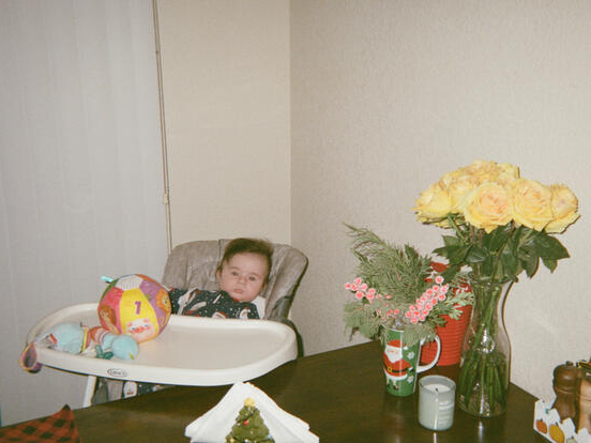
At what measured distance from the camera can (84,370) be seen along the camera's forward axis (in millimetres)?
1246

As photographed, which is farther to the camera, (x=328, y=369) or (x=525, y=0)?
(x=328, y=369)

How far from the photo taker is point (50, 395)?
2.33 meters

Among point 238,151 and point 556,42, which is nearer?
point 556,42

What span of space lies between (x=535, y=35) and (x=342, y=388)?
0.97 metres

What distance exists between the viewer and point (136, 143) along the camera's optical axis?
2294mm

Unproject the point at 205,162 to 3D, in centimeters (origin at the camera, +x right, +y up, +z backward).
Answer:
(-49, 32, -246)

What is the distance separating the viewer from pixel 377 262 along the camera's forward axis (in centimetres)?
107

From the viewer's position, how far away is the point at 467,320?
1.21m

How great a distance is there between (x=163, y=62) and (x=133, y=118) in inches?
12.5

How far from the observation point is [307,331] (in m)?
2.47

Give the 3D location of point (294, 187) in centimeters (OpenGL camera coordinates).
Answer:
(0, 20, -260)

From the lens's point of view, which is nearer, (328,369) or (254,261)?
(328,369)

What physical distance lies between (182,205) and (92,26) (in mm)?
937

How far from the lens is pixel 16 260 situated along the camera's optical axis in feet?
7.15

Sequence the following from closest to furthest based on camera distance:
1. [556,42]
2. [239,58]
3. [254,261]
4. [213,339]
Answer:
[556,42], [213,339], [254,261], [239,58]

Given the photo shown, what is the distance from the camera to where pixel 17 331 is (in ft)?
7.26

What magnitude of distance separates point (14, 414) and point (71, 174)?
1211mm

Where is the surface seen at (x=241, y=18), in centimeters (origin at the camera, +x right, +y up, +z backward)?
(-29, 108, -241)

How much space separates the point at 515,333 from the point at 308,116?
154 cm

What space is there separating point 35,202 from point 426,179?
180cm

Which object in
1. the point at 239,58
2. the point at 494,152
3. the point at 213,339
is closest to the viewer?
the point at 494,152

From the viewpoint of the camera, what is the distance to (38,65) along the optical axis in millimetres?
2072
